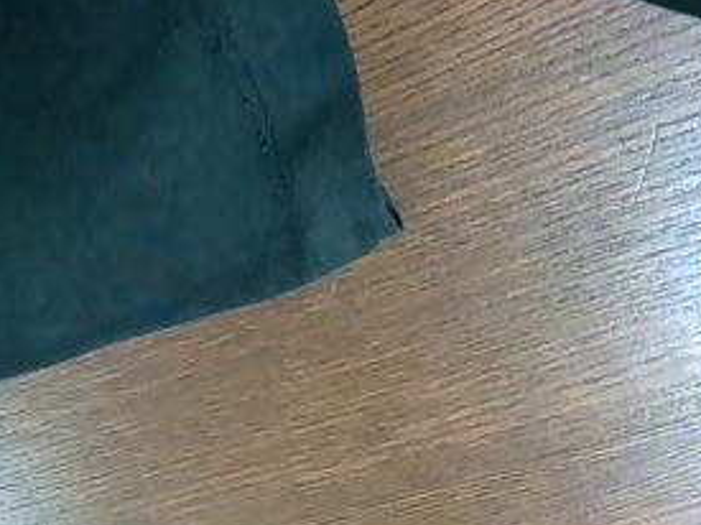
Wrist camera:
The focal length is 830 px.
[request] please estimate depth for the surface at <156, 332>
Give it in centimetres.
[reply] 20.2
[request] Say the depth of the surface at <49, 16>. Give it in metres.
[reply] 0.170
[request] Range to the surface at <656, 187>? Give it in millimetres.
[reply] 186
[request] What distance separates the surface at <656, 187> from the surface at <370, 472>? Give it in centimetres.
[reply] 9.5
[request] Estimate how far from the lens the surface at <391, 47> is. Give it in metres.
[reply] 0.174
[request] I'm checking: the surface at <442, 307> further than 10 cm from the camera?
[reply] yes
